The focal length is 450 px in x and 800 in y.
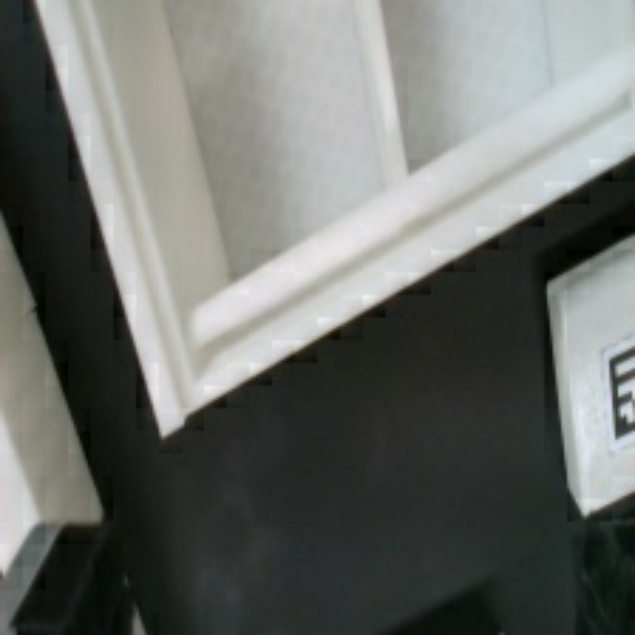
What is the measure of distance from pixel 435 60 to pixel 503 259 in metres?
0.050

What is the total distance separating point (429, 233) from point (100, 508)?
0.154 m

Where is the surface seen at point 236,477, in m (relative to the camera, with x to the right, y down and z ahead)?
(-0.036, 0.039, 0.189)

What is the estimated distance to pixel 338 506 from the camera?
0.627 feet

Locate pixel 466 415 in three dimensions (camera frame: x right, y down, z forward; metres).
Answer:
(0.059, 0.024, 0.183)

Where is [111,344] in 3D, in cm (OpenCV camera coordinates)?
(-8.4, 0.7, 17.9)

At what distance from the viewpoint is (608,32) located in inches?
4.97

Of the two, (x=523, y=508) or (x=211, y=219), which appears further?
(x=523, y=508)

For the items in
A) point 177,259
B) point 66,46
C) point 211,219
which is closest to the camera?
point 66,46

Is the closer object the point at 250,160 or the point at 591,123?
the point at 591,123

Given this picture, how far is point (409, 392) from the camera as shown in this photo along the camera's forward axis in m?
0.182

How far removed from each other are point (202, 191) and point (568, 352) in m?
0.137

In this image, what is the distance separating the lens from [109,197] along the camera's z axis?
0.109 meters

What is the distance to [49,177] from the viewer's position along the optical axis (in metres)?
0.167

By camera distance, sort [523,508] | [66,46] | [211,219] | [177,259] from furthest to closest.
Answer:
[523,508]
[211,219]
[177,259]
[66,46]

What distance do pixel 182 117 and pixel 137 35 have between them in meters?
0.024

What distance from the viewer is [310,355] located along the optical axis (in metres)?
0.179

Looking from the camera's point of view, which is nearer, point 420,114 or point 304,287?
point 304,287

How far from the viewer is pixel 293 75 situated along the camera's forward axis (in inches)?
6.29

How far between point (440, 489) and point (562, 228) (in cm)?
7.5

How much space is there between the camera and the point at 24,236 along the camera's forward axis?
6.75 inches

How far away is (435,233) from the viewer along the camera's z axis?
11.6cm

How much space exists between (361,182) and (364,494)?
0.075 metres
